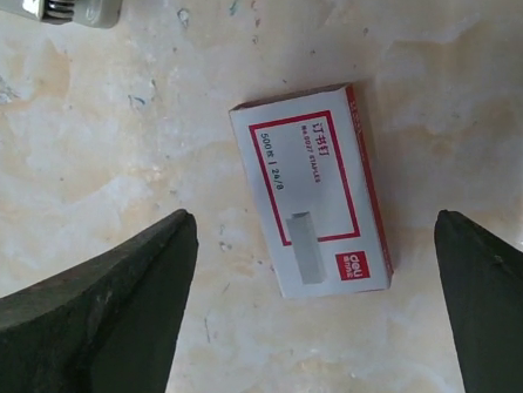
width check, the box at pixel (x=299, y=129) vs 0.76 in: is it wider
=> yes
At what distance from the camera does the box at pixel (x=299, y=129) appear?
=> 15.7 cm or so.
